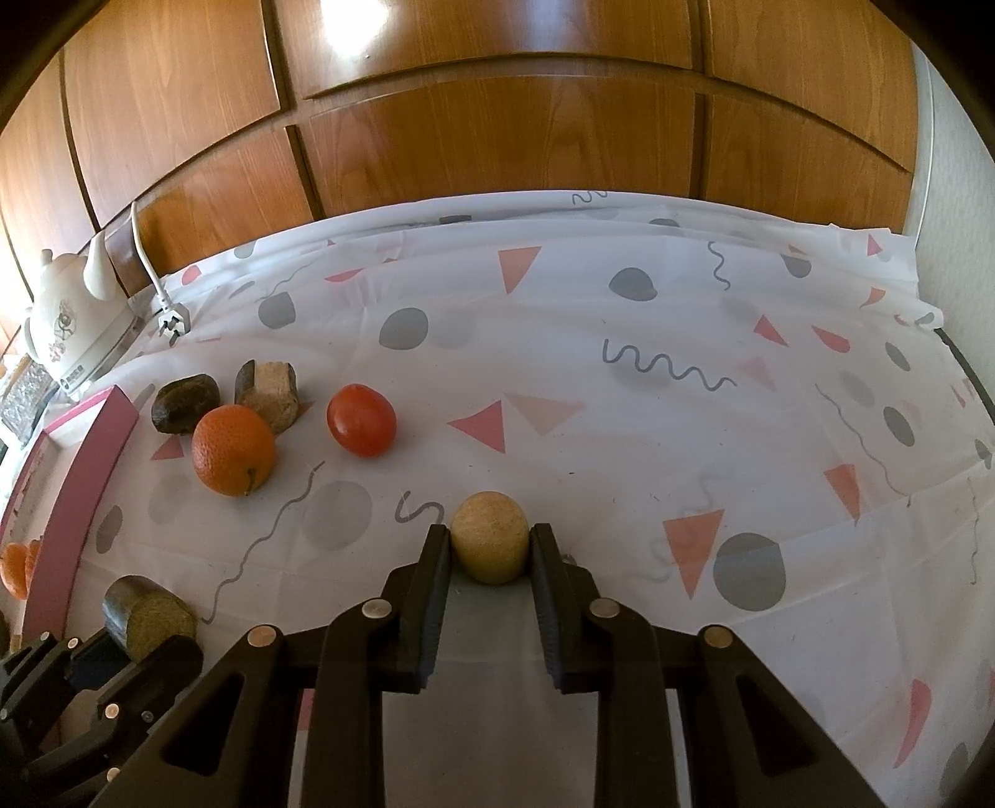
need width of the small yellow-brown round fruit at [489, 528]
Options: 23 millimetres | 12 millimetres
23 millimetres
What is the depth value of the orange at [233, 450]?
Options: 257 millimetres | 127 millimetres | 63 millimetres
127 millimetres
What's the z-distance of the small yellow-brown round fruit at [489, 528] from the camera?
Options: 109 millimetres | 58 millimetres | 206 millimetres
109 millimetres
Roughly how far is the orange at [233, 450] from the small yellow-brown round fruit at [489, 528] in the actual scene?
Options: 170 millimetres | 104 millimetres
104 millimetres
